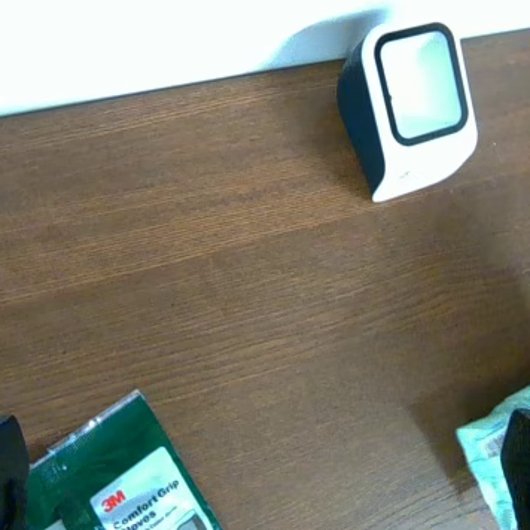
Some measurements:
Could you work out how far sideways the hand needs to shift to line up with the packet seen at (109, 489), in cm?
Left 11.1 cm
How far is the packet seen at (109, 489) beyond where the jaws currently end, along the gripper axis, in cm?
About 16.3 cm
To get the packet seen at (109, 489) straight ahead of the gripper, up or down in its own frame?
Down
